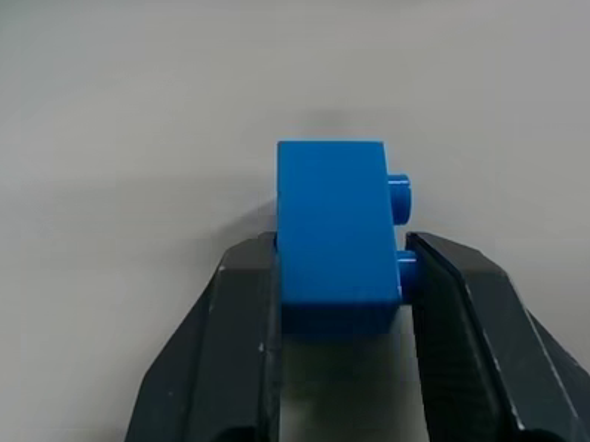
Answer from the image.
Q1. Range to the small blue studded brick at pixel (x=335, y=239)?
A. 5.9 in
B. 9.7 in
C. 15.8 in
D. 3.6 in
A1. D.

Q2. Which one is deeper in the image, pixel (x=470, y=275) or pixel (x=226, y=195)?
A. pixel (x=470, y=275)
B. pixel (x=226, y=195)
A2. B.

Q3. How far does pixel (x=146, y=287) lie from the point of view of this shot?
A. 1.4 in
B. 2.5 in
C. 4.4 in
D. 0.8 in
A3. C.

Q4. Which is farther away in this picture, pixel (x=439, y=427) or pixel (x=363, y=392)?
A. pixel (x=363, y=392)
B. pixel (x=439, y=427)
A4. A.

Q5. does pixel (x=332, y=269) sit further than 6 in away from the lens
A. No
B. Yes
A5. A.

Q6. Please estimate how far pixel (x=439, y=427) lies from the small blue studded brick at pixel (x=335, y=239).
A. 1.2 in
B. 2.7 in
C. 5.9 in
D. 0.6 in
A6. A.

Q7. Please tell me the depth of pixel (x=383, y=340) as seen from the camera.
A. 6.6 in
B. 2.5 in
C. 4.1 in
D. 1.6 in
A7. C.

